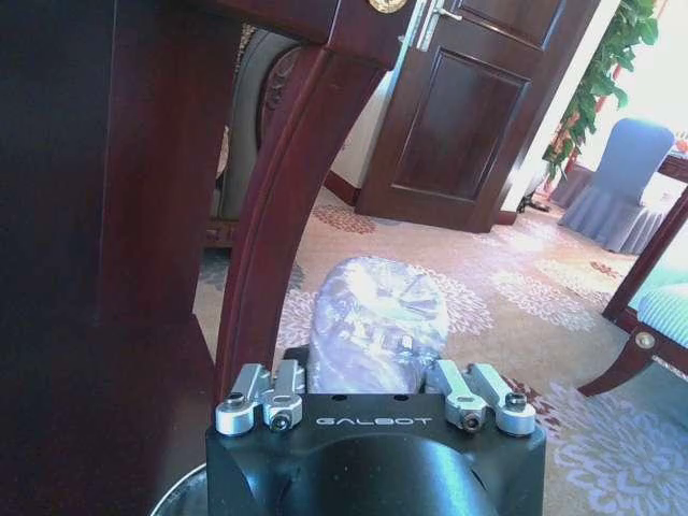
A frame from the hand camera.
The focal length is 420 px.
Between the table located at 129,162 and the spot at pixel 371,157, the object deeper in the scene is the spot at pixel 371,157.
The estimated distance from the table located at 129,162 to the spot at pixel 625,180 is 3.26 m.
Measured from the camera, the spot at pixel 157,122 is 0.67 m away.
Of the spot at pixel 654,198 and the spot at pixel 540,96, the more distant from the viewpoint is the spot at pixel 654,198.
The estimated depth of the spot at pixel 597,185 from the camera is 3.09 m.
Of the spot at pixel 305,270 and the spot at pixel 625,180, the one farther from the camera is the spot at pixel 625,180.
